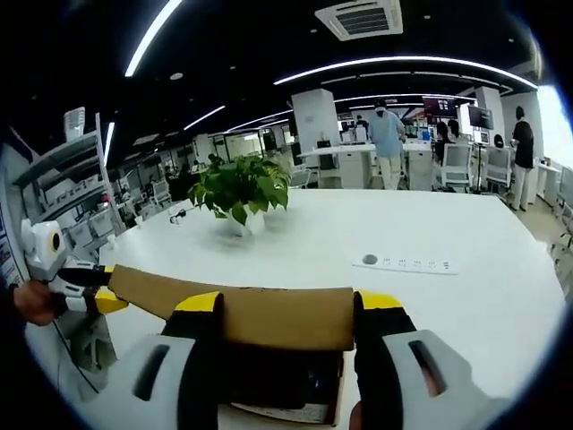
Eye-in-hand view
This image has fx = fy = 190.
Prompt: What distance separates the spot at pixel (x=166, y=244) from the camera?
Response: 0.77 m

Prompt: Camera-to-spot at pixel (x=340, y=76) range?
Response: 3.87 m

Prompt: Let me know the depth of the spot at pixel (x=384, y=254).
Response: 0.44 m

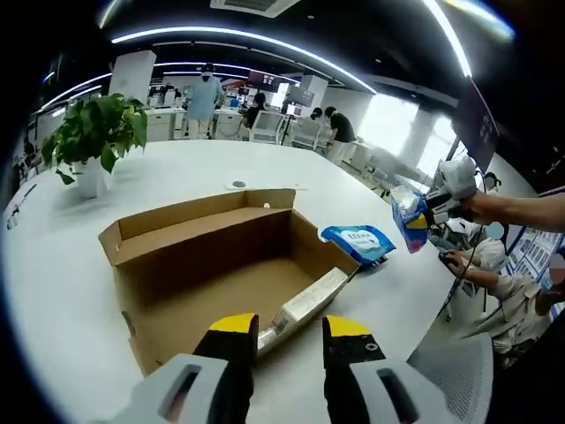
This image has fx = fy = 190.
Prompt: What distance separates the box @ (x=222, y=264) from the camera?
Response: 0.28 m

Prompt: Camera-to-spot at pixel (x=343, y=352) range?
Response: 0.07 m

Prompt: Let me know the depth of the spot at pixel (x=403, y=321).
Response: 0.29 m

